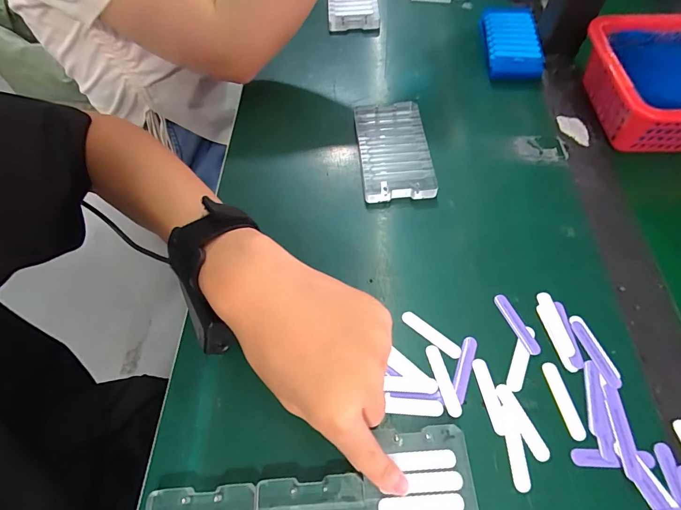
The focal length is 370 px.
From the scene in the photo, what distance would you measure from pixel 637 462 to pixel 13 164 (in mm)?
442

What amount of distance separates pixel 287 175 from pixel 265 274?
19.3 centimetres

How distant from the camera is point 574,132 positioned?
0.387 m

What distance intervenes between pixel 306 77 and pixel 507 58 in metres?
0.235

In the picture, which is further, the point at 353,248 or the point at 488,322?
the point at 353,248

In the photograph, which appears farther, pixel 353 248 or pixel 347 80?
pixel 347 80

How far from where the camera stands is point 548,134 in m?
0.386

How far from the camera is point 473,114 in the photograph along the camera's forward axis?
0.400 m

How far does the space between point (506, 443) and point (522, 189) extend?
0.727ft

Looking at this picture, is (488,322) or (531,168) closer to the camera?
(488,322)

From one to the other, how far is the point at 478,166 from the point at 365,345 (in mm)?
241

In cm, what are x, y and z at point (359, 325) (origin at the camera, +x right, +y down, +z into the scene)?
(1.1, 3.8, 20.6)

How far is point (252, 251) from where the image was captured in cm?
22.4

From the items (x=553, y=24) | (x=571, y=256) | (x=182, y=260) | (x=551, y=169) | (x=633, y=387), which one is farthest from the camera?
(x=553, y=24)

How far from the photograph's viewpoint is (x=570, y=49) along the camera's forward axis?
0.432 meters

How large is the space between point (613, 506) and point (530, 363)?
3.65 inches

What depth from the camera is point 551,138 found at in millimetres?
383

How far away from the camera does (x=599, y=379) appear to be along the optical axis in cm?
26.8

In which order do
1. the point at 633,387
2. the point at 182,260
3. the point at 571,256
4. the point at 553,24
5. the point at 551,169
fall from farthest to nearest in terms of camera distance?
the point at 553,24, the point at 551,169, the point at 571,256, the point at 633,387, the point at 182,260

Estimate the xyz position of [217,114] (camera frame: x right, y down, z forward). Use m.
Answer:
(-0.185, -0.212, 0.564)

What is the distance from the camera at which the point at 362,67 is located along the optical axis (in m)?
0.460

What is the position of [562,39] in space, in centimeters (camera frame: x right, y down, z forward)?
(25.1, -24.4, 42.3)

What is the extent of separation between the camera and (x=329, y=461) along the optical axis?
253 mm
